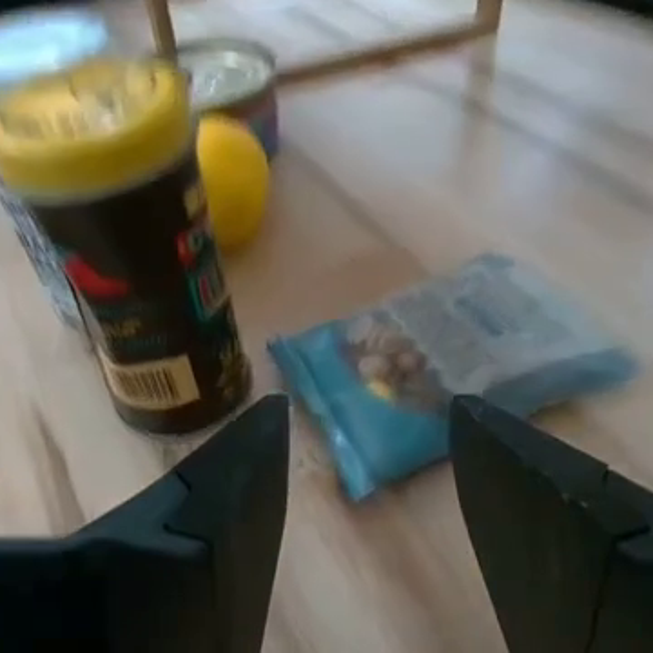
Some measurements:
- To center the gripper on the blue packet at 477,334, go left or right? Tell me briefly.
- Right, that's it.
- Is the gap between the fingertips and the yellow-lidded jar at 87,133 smaller than 4.4 cm?
- no
- if the hand moves 20 cm straight ahead, does it still fall short of the blue packet
- no
